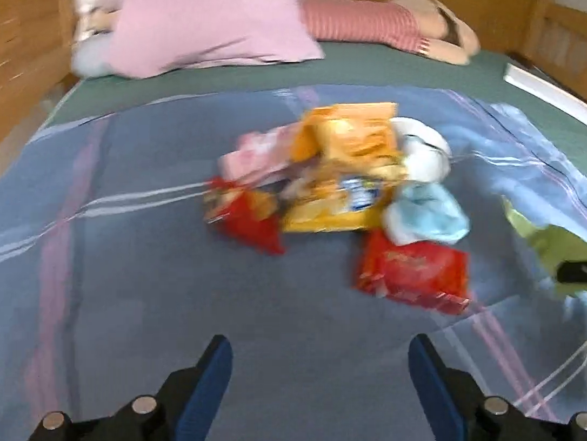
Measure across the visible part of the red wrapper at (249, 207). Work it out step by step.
Actual size ≈ 4.9 cm
Opposite edges: (237, 240), (257, 188)
Apparent size = √((257 − 237)² + (240 − 188)²) = 56 px
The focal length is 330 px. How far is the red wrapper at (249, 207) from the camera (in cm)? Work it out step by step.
Depth = focal length × actual size / apparent size = 330 × 4.9 / 56 = 28.9 cm
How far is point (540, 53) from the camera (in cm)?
122.2
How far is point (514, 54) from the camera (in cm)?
130.0
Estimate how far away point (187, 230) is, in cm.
29.0
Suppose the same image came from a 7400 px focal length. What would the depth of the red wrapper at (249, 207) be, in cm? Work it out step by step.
Depth = focal length × actual size / apparent size = 7400 × 4.9 / 56 = 647.5 cm
